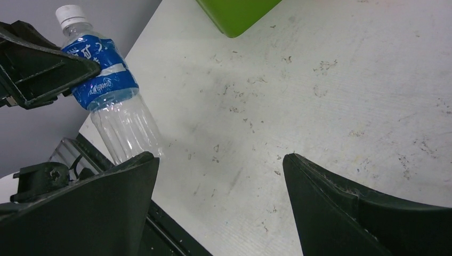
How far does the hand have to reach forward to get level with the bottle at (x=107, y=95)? 112 millimeters or so.
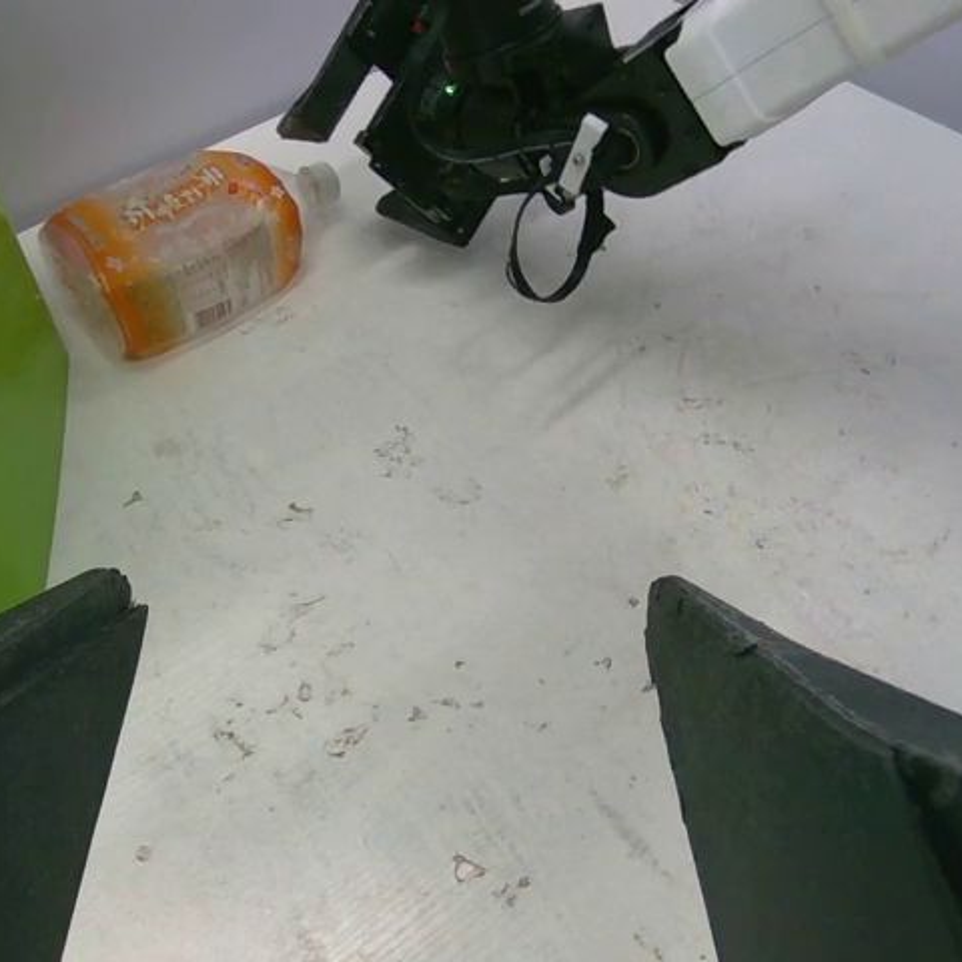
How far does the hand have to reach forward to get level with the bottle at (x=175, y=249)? 365 millimeters or so.
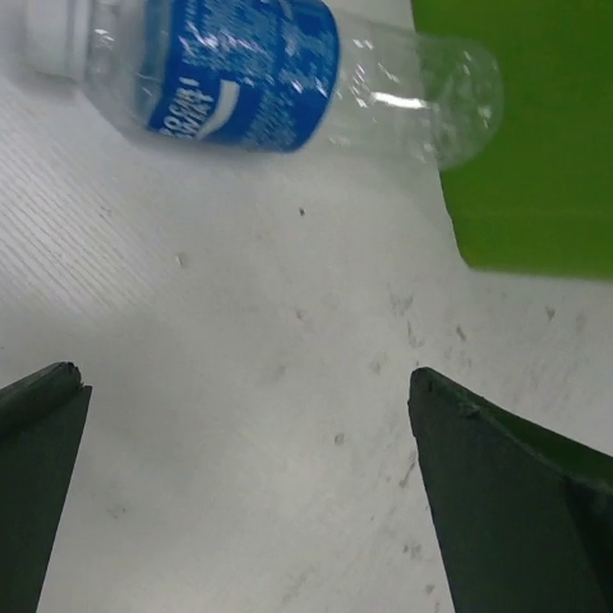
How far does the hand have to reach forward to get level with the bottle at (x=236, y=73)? 115 millimeters or so.
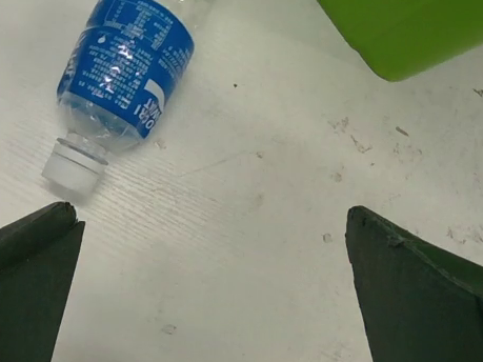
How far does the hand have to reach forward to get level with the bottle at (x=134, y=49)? 124 millimeters or so.
